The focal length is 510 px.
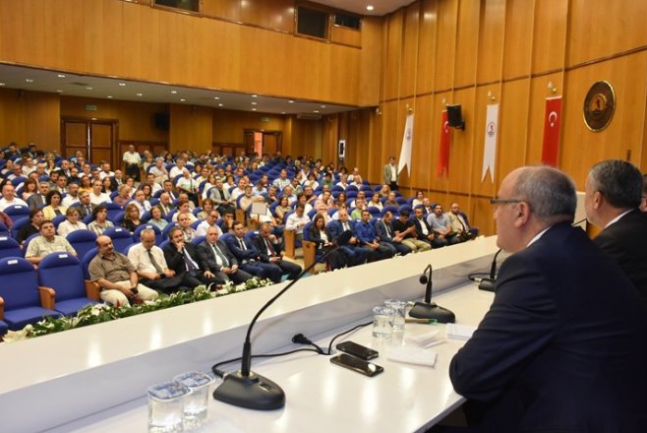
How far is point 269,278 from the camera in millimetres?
6643

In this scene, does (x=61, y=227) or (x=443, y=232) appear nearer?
(x=61, y=227)

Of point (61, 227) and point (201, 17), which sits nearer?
point (61, 227)

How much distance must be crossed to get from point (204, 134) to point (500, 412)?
18.1 metres

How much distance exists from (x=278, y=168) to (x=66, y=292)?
10.8m

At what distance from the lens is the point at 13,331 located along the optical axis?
421 centimetres

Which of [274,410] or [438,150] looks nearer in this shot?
[274,410]

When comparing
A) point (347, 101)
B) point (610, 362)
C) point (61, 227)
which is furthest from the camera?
point (347, 101)

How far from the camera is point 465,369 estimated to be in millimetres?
1516

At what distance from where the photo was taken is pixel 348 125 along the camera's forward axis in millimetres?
17263

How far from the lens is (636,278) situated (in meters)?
2.28

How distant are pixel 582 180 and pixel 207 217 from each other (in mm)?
6584

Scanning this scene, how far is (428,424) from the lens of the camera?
1498mm

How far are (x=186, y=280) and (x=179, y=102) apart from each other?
13.2 m

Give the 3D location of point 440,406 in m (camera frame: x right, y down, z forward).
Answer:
(0.37, 0.60, 1.60)

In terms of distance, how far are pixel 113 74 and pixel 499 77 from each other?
8700 millimetres

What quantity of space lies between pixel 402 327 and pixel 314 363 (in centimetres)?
55

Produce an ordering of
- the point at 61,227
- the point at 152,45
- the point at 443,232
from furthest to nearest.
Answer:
the point at 152,45 → the point at 443,232 → the point at 61,227

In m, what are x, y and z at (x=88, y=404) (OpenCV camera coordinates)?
(-0.68, 0.55, 1.48)

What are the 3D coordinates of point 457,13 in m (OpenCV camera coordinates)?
(3.25, -4.91, 12.24)

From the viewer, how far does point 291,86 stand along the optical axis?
14.0 m

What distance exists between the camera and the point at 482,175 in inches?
460

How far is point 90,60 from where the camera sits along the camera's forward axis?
11.3 metres
